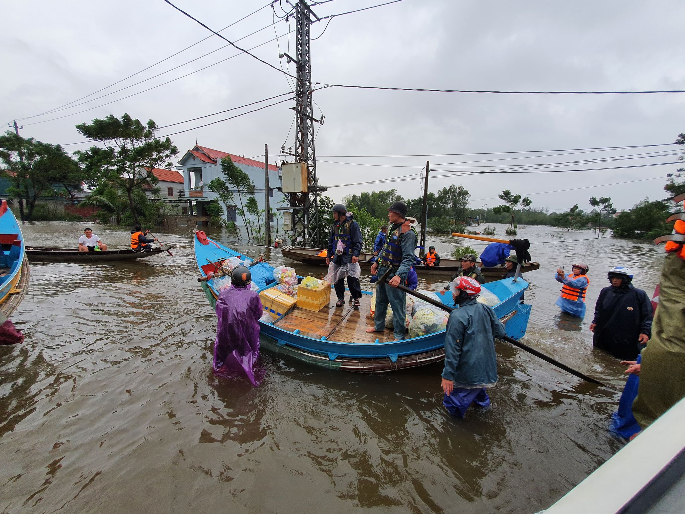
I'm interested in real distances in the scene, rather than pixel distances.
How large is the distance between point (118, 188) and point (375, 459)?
32188 millimetres

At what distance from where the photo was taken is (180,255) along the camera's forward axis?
48.8 feet

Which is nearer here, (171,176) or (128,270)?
(128,270)

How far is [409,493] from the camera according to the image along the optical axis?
267 centimetres

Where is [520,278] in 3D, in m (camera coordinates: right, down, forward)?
(3.26, 0.39, 5.09)

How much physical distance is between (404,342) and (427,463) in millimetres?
1358

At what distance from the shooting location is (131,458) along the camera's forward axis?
2951 mm

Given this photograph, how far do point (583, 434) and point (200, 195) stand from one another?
33.3 metres

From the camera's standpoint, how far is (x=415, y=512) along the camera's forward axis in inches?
98.1

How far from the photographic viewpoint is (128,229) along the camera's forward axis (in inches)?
1066

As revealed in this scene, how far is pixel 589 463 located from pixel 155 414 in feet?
16.5

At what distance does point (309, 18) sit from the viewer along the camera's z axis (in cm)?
1327

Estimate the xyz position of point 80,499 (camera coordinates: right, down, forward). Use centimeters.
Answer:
(-240, 222, 254)

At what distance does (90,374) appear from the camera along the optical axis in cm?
432

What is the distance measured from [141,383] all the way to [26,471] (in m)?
1.40

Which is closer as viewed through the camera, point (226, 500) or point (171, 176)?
point (226, 500)

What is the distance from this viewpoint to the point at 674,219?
210 centimetres

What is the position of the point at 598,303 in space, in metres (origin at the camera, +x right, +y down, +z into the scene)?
(4.37, 0.79, 4.75)

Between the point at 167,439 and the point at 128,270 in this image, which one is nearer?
the point at 167,439

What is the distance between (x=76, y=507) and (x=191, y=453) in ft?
3.00

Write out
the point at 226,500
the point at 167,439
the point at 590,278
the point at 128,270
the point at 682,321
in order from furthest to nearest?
the point at 590,278
the point at 128,270
the point at 167,439
the point at 226,500
the point at 682,321

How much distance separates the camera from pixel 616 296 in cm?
440

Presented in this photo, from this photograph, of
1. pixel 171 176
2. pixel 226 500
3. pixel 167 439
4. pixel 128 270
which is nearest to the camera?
pixel 226 500
